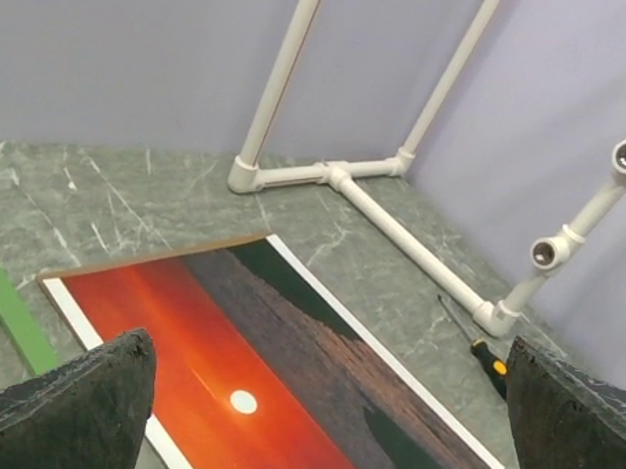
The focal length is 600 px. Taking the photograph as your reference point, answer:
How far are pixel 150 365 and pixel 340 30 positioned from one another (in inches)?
31.97

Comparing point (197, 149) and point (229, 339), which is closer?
point (229, 339)

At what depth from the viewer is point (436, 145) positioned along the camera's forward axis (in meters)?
1.10

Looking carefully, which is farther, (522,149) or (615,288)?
(522,149)

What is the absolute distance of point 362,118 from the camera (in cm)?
103.3

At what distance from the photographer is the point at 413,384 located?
65.1 cm

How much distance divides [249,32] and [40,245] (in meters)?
0.39

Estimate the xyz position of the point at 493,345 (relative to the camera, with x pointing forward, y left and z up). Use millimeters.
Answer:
(765, -239, -148)

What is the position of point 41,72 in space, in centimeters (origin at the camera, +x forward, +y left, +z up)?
(71.3, 30.9, 18.5)

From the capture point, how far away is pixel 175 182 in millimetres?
806

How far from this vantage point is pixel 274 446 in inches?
20.33

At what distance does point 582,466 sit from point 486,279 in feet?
2.81

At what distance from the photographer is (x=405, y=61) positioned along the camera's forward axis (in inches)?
39.18

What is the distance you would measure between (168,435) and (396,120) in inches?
29.58

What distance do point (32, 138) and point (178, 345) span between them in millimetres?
362

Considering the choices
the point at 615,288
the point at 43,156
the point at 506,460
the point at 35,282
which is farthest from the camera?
the point at 615,288

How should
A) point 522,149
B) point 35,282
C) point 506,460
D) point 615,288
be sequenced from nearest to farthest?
point 35,282
point 506,460
point 615,288
point 522,149

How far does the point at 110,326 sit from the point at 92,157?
303 mm

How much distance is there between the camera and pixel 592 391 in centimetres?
9.8

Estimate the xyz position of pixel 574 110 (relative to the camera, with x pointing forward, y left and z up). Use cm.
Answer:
(89.2, -40.0, 18.9)

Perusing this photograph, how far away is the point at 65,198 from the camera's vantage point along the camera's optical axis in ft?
2.27

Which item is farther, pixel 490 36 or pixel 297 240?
pixel 490 36

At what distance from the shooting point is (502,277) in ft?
3.13
